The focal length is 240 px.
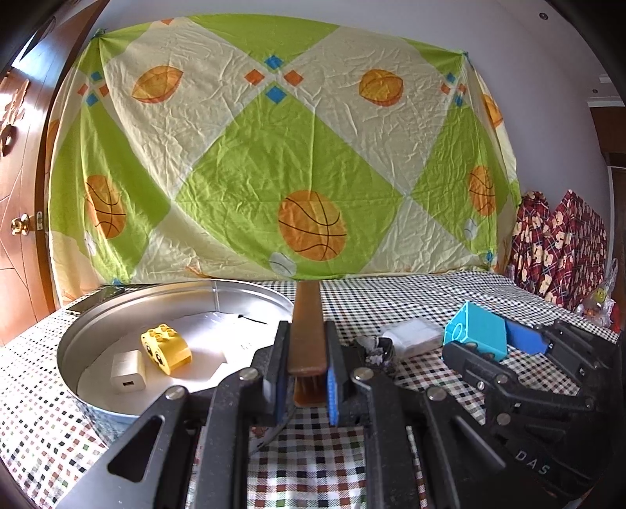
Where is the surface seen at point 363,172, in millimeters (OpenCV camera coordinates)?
(132, -218, 509)

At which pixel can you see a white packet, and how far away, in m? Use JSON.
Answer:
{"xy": [414, 333], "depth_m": 0.277}

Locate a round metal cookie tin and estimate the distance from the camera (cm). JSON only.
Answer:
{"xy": [116, 309], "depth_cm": 24.9}

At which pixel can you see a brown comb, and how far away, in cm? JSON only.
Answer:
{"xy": [308, 325], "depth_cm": 11.6}

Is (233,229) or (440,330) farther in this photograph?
(233,229)

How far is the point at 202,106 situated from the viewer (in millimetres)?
406

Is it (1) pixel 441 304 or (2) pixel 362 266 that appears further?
(2) pixel 362 266

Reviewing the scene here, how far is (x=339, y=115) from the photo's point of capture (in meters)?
0.467

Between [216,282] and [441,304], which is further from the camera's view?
[441,304]

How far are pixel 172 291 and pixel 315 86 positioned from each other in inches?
20.58

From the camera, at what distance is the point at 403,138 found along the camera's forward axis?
0.503 m

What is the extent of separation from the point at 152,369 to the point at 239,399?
0.711 ft

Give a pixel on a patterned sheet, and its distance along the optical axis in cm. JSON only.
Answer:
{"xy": [273, 156], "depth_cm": 46.6}

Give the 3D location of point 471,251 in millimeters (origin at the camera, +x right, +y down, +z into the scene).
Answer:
(505, -50, 603)

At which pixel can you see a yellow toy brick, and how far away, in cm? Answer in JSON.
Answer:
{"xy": [166, 348], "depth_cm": 19.9}

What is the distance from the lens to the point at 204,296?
1.111 ft

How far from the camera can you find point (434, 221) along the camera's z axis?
0.568 metres

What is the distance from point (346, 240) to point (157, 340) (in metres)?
0.441

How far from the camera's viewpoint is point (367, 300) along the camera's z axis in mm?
452

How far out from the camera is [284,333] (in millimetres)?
107

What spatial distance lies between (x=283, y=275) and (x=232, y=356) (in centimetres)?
35.4

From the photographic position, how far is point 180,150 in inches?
16.72

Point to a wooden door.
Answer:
(19, 195)
